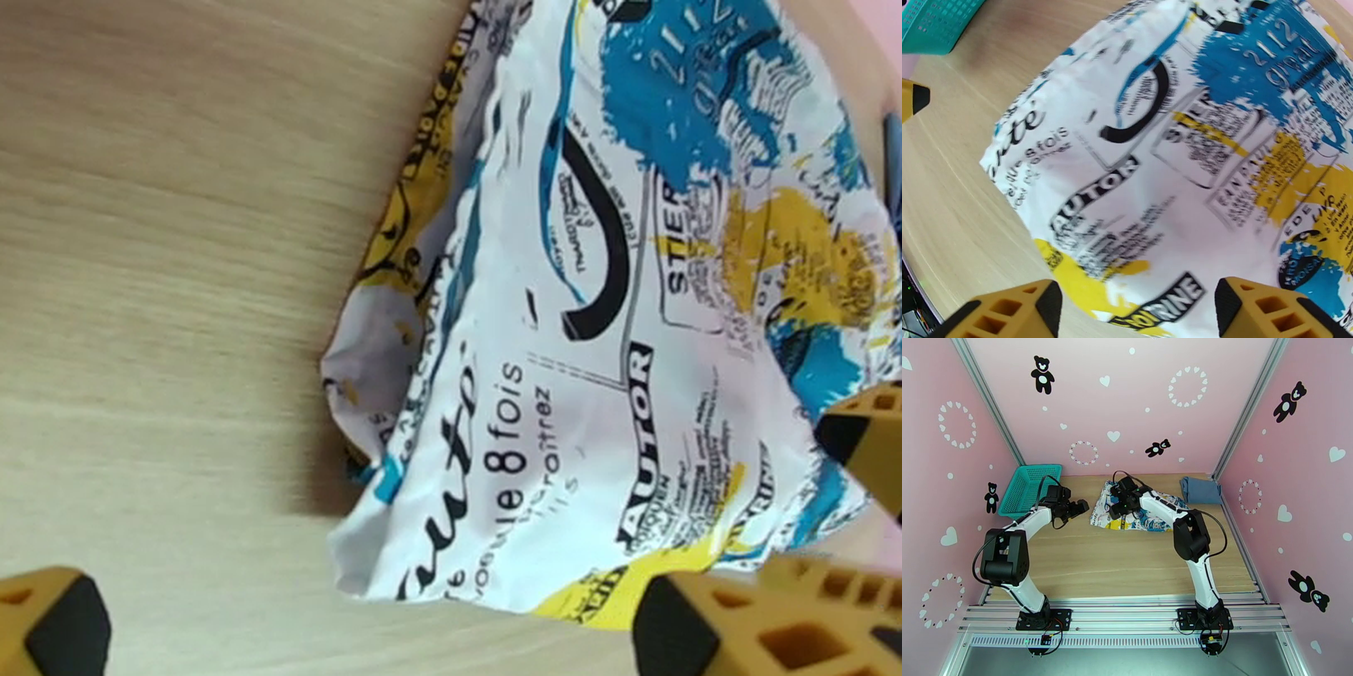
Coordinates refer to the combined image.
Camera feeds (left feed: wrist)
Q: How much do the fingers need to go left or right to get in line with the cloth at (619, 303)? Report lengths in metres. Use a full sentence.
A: The TCP must translate sideways to align with the cloth at (619, 303), by 0.085 m to the right.
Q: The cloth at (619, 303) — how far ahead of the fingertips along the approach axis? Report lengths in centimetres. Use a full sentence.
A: Counting only the direction the gripper points, the cloth at (619, 303) is ahead of the jaw tips by 13.6 cm.
